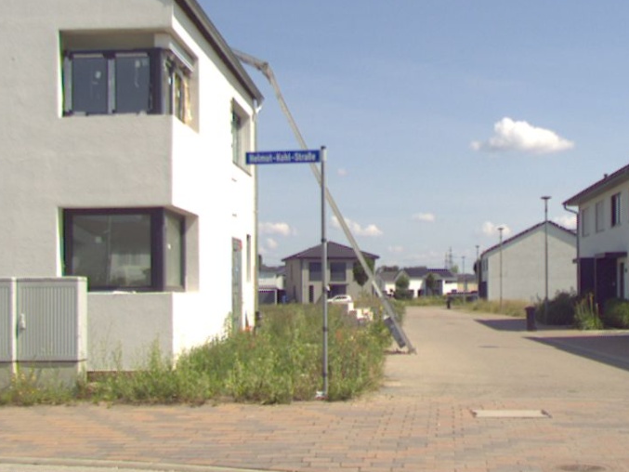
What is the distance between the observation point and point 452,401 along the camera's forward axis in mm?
10729

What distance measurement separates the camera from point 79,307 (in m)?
11.0

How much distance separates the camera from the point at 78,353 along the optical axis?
11.0 metres

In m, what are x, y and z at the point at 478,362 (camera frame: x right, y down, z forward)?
(3.17, 2.37, 17.65)

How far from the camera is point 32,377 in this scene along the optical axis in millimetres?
10964

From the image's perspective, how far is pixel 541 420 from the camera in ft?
30.2

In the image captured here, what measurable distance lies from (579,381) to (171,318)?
6382 millimetres

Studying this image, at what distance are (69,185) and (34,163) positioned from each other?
0.67 m

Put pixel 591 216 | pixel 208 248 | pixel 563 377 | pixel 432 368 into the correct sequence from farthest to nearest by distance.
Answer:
pixel 591 216 → pixel 208 248 → pixel 432 368 → pixel 563 377

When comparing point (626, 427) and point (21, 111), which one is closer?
point (626, 427)

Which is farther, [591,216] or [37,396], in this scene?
[591,216]

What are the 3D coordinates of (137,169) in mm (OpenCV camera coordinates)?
(-2832, -1019, 15001)

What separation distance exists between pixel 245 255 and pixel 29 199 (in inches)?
284

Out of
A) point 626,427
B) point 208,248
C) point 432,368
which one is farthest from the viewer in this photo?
point 208,248

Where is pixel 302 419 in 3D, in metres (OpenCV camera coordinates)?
(-0.12, 1.85, 9.52)

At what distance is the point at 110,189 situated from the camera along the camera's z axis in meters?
15.0

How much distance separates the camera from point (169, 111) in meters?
16.0

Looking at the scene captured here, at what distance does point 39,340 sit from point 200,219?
6.22 metres

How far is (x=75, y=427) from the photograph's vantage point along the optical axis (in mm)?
9214

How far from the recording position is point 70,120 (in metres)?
15.3

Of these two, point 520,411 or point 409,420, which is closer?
point 409,420

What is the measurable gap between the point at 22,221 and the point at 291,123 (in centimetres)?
652

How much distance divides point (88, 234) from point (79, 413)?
5.64 metres
